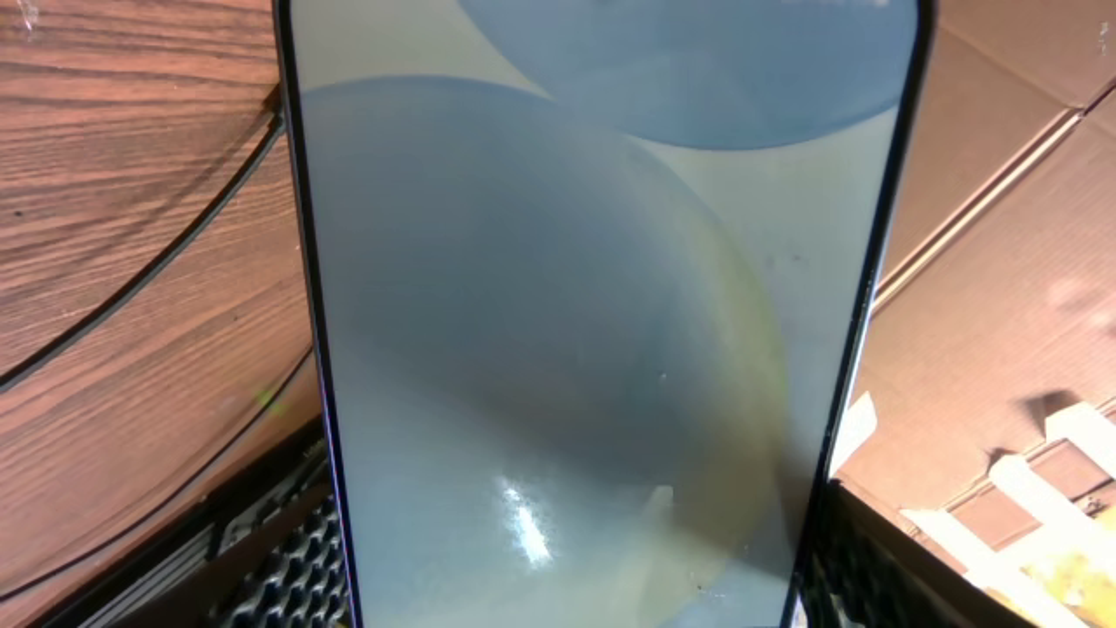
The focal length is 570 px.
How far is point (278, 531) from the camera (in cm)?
7.9
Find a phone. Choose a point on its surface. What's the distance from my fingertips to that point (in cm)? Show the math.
Where the fingertips would meet: pixel (553, 515), depth ≈ 9.5 cm
Phone: pixel (598, 168), depth ≈ 7.0 cm
Ahead = object depth - fingertip depth = 7.0 - 9.5 = -2.5 cm
Right of the fingertips ≈ 0.6 cm
Down from the fingertips ≈ -5.2 cm
Straight-line distance = sqrt(ahead^2 + right^2 + down^2) = sqrt((-2.5)^2 + 0.6^2 + (-5.2)^2) = 5.8 cm
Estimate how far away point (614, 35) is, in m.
0.06
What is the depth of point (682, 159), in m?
0.07
